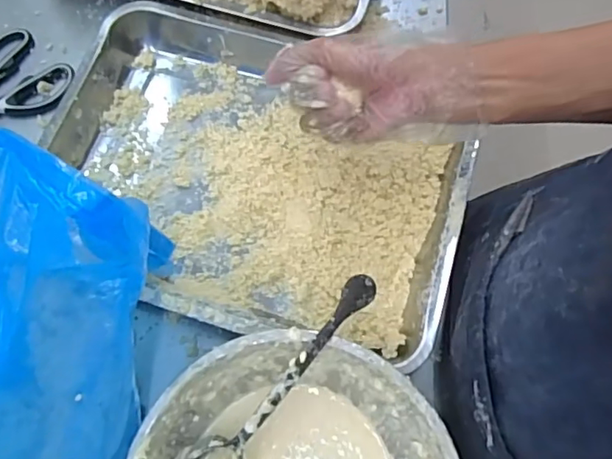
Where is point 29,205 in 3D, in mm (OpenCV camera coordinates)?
(-194, -17, 368)

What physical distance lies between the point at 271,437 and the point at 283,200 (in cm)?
20.3

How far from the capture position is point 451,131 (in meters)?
0.418

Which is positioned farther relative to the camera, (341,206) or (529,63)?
(341,206)

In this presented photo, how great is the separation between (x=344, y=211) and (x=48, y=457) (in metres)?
0.309

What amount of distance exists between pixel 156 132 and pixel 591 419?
438 millimetres

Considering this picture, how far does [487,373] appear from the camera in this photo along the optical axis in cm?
36.4

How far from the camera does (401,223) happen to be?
49.8 centimetres

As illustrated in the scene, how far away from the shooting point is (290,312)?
48.4 centimetres

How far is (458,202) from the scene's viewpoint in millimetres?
475

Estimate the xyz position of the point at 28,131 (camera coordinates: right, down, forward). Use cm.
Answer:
(-29.5, -10.4, 55.5)

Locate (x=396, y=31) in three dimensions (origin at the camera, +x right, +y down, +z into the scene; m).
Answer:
(0.099, -0.217, 0.590)

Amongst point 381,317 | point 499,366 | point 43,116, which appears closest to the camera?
point 499,366

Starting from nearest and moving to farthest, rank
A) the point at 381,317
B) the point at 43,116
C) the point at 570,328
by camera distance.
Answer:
the point at 570,328
the point at 381,317
the point at 43,116

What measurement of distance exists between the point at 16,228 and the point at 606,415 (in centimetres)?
36.6

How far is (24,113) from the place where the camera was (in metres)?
0.550

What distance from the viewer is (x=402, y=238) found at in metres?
0.497

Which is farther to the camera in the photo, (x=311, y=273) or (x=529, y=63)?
(x=311, y=273)

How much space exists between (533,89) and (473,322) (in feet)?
0.556

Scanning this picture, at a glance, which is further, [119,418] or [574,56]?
[119,418]

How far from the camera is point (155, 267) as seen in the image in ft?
1.548

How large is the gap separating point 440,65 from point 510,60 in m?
0.048

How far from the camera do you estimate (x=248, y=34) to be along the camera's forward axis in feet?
1.741
